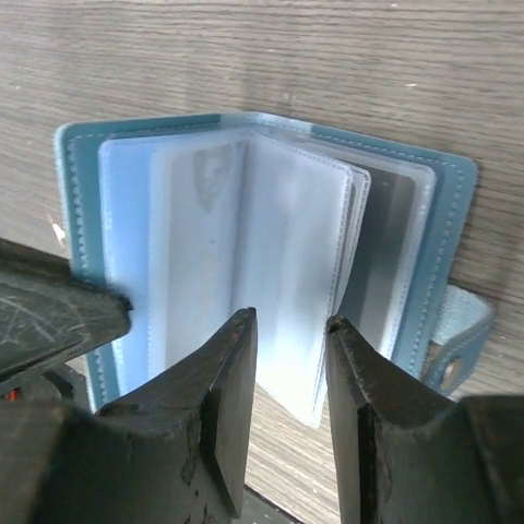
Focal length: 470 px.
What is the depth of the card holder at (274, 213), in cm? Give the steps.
True size ~ 10.9 cm
Edge pixels: (93, 281), (451, 257)
Size in the image = sqrt((451 - 93)**2 + (281 - 257)**2) = 359 px
Distance = focal length * true size / size in the image = 470 * 10.9 / 359 = 14.3 cm
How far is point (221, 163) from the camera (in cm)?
14.8
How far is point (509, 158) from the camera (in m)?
0.133
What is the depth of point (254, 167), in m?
0.151
